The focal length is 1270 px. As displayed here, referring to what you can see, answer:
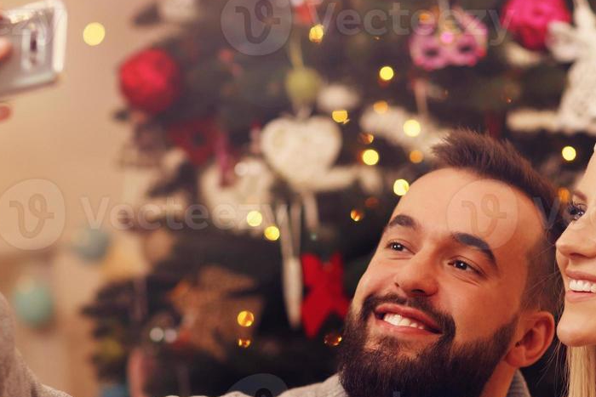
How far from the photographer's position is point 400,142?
2.03 metres

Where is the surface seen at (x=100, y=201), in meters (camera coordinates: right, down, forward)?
(-0.51, 0.01, 3.29)

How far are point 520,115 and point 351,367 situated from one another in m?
0.76

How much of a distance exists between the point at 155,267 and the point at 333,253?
369mm

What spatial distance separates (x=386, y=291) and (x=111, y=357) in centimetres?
89

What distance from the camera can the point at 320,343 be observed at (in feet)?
6.68

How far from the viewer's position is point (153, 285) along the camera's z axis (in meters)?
2.22

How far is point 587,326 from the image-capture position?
4.32 feet

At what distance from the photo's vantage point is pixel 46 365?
306 centimetres

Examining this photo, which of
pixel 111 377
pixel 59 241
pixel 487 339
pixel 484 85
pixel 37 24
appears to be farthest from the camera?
pixel 59 241

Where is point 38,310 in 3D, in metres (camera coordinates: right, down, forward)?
(-0.60, 0.26, 2.94)

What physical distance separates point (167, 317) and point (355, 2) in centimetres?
62

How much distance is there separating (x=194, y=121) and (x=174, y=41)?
6.0 inches

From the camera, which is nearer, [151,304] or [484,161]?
[484,161]

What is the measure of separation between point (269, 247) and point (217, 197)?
189 mm

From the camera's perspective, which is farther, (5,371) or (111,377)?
(111,377)

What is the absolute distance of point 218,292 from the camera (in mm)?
2111

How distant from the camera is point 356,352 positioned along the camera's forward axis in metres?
1.52

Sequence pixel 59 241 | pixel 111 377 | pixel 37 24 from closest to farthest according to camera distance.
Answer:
pixel 37 24, pixel 111 377, pixel 59 241

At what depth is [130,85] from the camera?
2.20 metres

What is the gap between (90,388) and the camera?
320 centimetres

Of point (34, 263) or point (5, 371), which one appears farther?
point (34, 263)

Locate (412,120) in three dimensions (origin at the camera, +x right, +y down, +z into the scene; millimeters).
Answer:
(180, -123, 2009)
